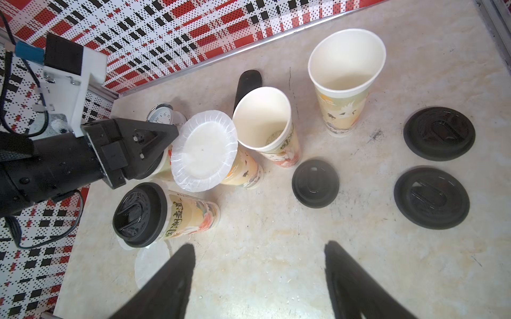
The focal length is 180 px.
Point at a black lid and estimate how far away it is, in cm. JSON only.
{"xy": [439, 132], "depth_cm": 29.5}
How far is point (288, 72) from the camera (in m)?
0.464
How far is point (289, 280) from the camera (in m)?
0.330
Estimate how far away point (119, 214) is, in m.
0.275
